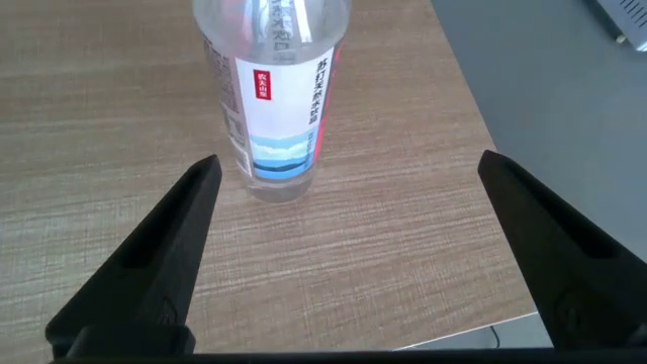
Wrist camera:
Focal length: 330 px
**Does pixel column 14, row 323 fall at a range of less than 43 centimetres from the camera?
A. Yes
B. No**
A. Yes

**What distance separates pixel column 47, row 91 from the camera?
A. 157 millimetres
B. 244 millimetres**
B. 244 millimetres

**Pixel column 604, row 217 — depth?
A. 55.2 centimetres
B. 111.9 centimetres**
B. 111.9 centimetres

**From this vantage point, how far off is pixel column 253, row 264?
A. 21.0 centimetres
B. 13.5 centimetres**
A. 21.0 centimetres

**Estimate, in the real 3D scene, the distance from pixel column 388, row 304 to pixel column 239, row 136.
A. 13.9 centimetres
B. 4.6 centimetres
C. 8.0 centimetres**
A. 13.9 centimetres

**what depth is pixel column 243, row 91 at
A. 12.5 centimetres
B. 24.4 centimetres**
A. 12.5 centimetres

